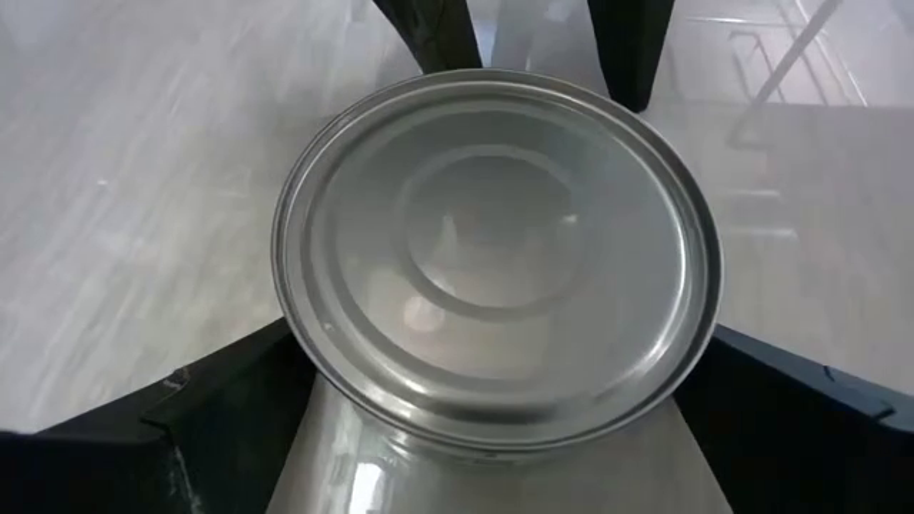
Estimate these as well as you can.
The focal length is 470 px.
the flat-lidded grey tin width across (m): 0.083
the flat-lidded grey tin distance to camera (m): 0.092
